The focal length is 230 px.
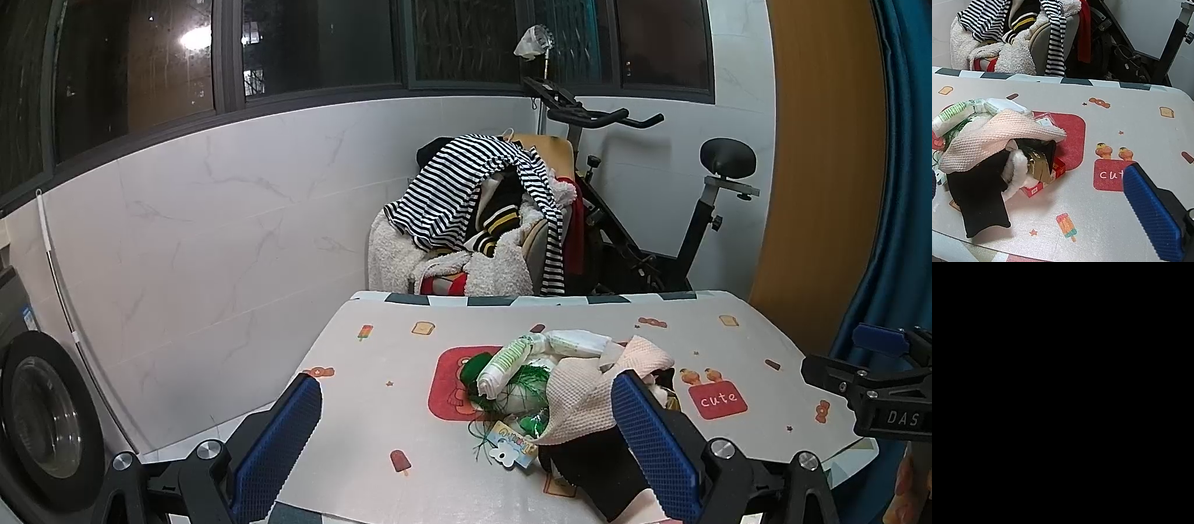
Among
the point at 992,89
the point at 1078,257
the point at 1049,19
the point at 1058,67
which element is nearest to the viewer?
the point at 1078,257

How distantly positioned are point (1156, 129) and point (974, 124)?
1.358 feet

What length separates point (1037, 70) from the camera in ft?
2.88

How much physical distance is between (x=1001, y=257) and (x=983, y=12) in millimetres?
1002

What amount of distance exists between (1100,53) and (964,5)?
0.81m

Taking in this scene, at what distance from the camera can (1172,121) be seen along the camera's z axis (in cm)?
56.5

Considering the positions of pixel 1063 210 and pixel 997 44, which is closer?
pixel 1063 210

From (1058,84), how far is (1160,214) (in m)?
0.63

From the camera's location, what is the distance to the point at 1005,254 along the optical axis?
31.7 cm

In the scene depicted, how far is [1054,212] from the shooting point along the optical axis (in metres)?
0.38

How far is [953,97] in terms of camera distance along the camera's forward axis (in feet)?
2.04

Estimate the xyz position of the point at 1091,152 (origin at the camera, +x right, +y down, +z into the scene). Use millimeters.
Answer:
(60, 45, 485)

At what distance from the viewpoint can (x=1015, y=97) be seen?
63.3 cm

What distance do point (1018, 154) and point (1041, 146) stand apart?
5.7 cm

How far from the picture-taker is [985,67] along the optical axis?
3.144 ft

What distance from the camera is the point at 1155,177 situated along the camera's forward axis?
0.43 meters

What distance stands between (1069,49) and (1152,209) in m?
0.98

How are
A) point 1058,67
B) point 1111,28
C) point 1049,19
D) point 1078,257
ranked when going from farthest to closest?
point 1111,28 → point 1058,67 → point 1049,19 → point 1078,257

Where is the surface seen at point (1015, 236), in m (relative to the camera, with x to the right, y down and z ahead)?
(-0.070, 0.171, 0.341)

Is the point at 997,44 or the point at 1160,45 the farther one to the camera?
the point at 1160,45

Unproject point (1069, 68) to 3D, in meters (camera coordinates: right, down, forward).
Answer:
(0.034, -0.313, 1.140)

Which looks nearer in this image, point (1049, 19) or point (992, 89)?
point (992, 89)

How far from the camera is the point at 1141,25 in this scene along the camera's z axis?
127.5 centimetres
